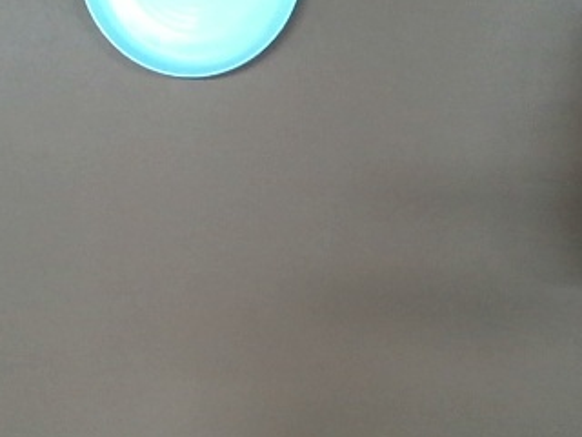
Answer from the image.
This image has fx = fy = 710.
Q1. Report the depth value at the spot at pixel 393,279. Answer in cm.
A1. 64.1 cm from the camera.

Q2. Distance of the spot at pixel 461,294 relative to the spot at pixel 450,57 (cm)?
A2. I get 20.9 cm.

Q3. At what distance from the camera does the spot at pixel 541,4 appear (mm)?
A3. It's 601 mm away.

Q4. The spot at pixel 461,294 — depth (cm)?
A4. Approximately 64.5 cm.

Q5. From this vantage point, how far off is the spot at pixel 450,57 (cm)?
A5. Looks like 60.7 cm.

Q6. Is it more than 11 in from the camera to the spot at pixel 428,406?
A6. Yes.

